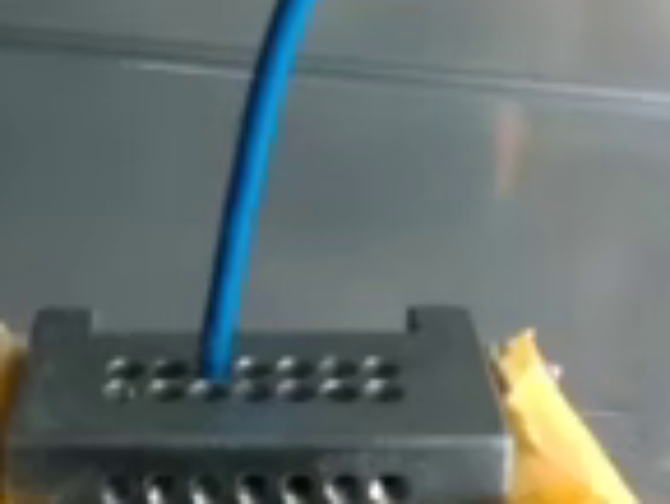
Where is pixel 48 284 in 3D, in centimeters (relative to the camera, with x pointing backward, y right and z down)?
(-22.9, -4.8, 0.5)

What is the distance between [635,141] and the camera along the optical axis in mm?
215

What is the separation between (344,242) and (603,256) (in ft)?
0.132

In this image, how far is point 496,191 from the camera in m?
0.219

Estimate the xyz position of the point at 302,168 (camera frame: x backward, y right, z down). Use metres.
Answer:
(-0.220, -0.005, -0.013)

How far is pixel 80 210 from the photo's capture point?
0.225 meters

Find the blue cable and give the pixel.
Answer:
(284, 43)

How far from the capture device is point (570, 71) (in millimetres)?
213

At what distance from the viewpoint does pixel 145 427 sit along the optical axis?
0.363ft

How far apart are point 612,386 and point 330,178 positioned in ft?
0.183

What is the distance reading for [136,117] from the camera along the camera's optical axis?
0.220 metres

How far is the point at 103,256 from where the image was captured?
227 mm

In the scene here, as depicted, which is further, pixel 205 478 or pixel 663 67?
pixel 663 67

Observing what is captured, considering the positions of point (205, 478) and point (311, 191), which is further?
point (311, 191)

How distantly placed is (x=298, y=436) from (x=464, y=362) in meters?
0.018

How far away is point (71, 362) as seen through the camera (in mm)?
118

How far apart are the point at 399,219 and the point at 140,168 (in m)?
0.042
